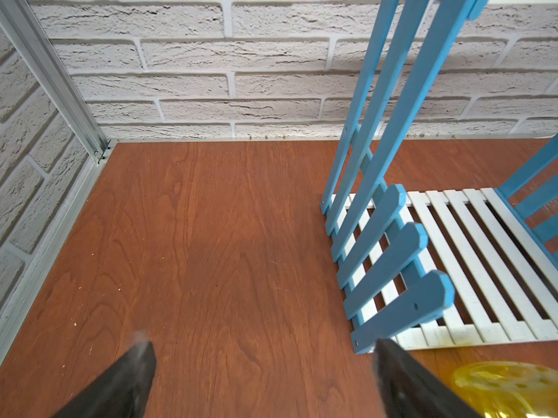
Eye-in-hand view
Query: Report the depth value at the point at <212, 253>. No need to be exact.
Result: About 33 cm from the camera.
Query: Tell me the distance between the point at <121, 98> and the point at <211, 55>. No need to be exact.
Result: About 20 cm apart.
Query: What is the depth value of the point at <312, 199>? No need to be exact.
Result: About 40 cm.
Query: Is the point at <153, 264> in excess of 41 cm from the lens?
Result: No
